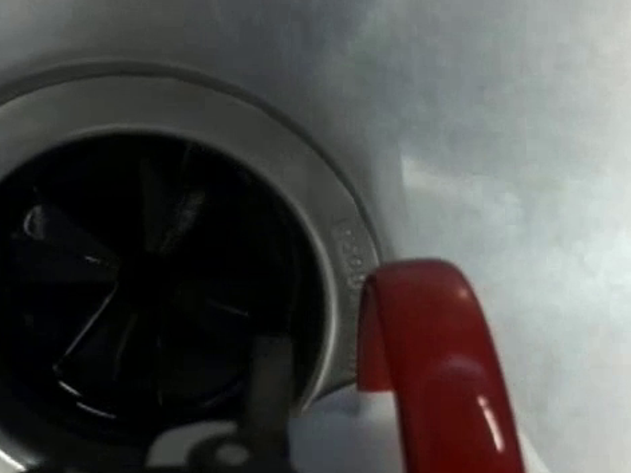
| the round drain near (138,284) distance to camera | 22.4 cm |
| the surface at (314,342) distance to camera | 22.3 cm |
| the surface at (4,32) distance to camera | 19.7 cm |
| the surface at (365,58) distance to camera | 20.6 cm |
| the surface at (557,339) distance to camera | 23.1 cm |
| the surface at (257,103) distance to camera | 20.7 cm |
